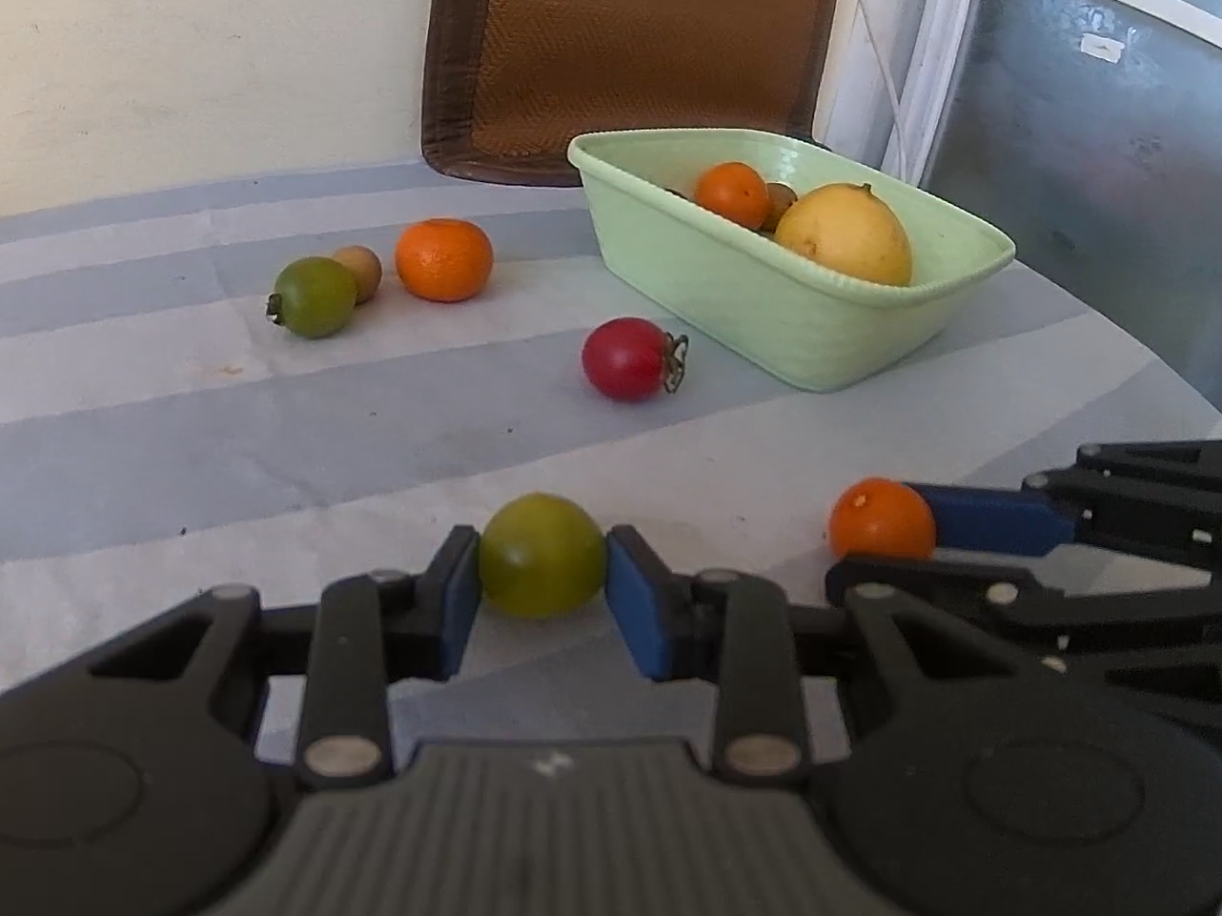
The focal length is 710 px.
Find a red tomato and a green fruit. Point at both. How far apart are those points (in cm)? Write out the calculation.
Red tomato: at (627, 359), depth ≈ 22.3 cm
Green fruit: at (541, 557), depth ≈ 14.1 cm
Offset across the image ≈ 4.9 cm
Depth offset = 22.3 - 14.1 = 8.2 cm
Straight-line distance = sqrt(offset across the image^2 + depth offset^2) = sqrt(4.9^2 + 8.2^2) = 9.6 cm
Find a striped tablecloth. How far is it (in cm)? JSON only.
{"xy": [57, 449], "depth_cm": 17.9}
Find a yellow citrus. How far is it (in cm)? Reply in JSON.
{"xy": [845, 234], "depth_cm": 27.0}
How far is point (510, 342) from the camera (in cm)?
26.1
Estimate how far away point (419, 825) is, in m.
0.050
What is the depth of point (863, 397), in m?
0.260
